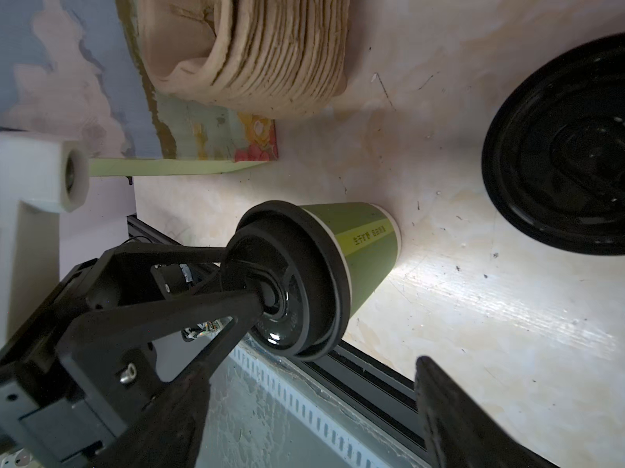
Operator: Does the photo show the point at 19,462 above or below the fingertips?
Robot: below
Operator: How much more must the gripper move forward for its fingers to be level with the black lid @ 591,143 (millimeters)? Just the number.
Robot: 74
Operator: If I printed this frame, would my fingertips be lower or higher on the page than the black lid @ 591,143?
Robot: lower
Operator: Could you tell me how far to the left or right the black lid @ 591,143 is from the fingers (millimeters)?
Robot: right by 140
